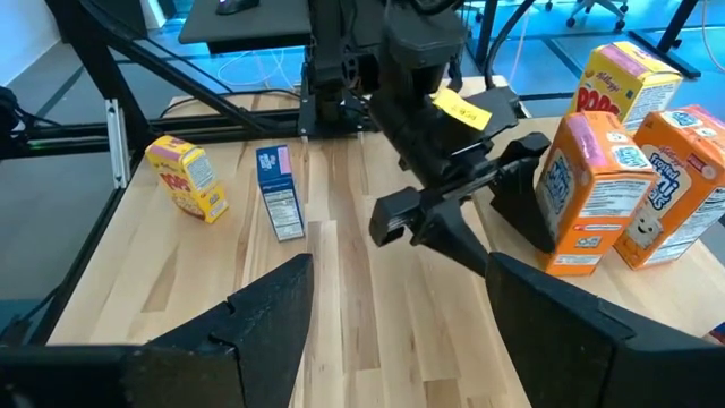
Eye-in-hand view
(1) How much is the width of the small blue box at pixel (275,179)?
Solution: About 4.1 cm
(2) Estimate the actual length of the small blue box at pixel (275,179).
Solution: About 13.4 cm
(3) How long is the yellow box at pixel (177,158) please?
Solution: About 14.0 cm
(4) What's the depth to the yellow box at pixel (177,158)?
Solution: About 48.6 cm
